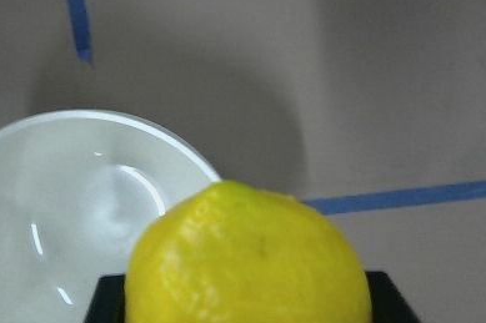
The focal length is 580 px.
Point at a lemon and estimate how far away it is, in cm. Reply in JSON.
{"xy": [247, 286], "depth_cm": 12.2}
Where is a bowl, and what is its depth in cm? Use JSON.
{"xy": [44, 210], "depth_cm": 33.2}
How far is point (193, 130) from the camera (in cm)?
32.2
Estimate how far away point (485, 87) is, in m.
0.307
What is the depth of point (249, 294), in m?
0.121
